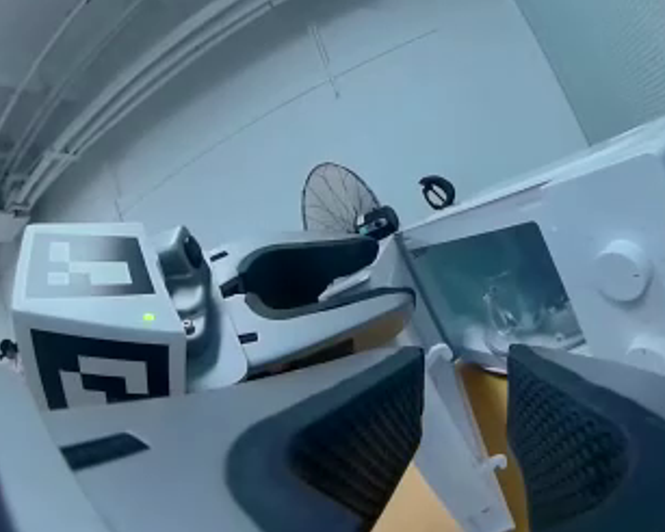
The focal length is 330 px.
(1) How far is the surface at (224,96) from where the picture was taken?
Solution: About 2.534 m.
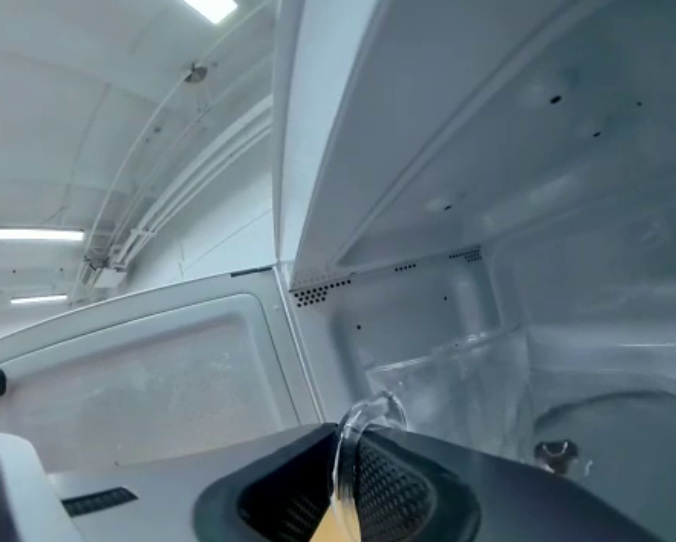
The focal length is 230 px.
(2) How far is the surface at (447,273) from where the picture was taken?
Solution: About 0.284 m.
